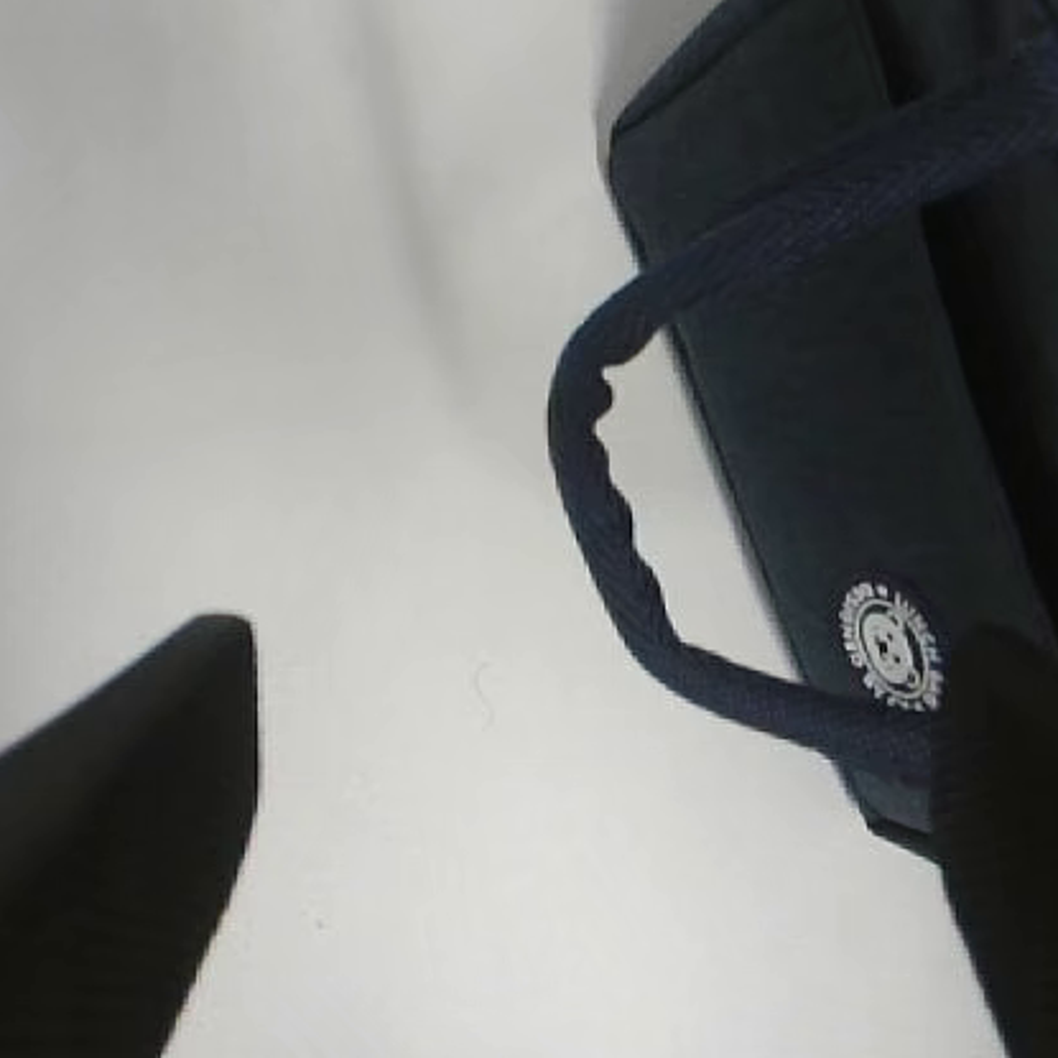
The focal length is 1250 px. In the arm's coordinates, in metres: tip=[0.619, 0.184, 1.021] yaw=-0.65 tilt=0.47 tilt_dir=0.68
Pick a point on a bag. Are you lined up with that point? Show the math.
Bag: at (1010, 210)
Spot straight below the gripper: (490, 586)
Gap right in the picture ≈ 0.078 m
Gap up in the picture ≈ 0.073 m
Picture right, in the arm's axes = (cos(yaw), sin(yaw)) = (cos(-0.65), sin(-0.65)) = (0.796, -0.605)
Picture up, in the arm's axes = (-sin(yaw), cos(yaw)) = (0.605, 0.796)
Move = gap right · picture right + gap up · picture up = 0.078 · (0.796, -0.605) + 0.073 · (0.605, 0.796) = (0.106, 0.011) m
Target = tip + move = (0.619, 0.184) + (0.106, 0.011) = (0.725, 0.195) m
Length of the move = √(0.106² + 0.011²) = 0.107 m
Lined up (within 0.02 m)? 0.107 ≥ 0.02, so no
